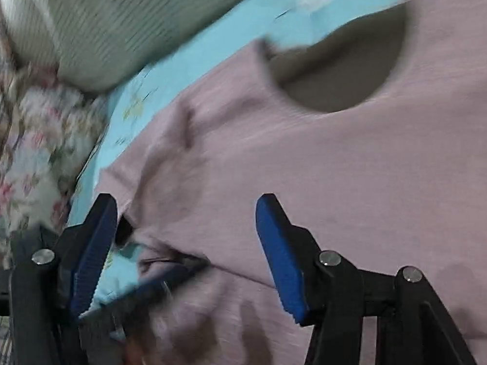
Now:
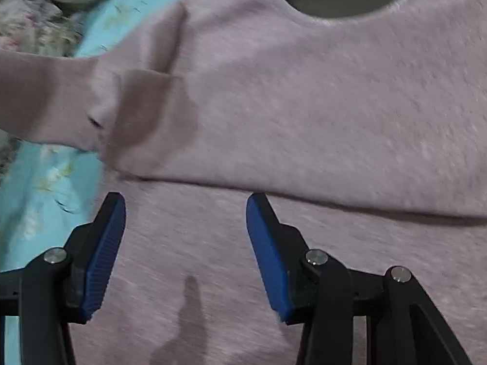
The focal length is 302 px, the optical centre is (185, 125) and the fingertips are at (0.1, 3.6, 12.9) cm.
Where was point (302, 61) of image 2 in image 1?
[303, 158]
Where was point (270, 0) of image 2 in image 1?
[266, 95]
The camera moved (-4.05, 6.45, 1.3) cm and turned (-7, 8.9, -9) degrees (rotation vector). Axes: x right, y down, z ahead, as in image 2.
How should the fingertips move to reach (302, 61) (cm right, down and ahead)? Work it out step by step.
Match in image 1: (303, 158)
Lens distortion: too large to triangulate
Depth by eye ≈ 20.3 cm
Right of the camera ≈ 8.5 cm
Down from the camera ≈ -4.6 cm
Offset = (right, down, depth) - fingertips = (8.5, -4.6, 20.3) - (0.1, 3.6, 12.9) = (8.4, -8.2, 7.4) cm
Would closing now pinch that exact spot? no
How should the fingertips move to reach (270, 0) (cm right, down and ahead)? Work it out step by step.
Match in image 1: (266, 95)
Lens distortion: too large to triangulate
Depth by eye ≈ 25.4 cm
Right of the camera ≈ 7.8 cm
Down from the camera ≈ -11.6 cm
Offset = (right, down, depth) - fingertips = (7.8, -11.6, 25.4) - (0.1, 3.6, 12.9) = (7.7, -15.2, 12.5) cm
Would closing now pinch that exact spot? no
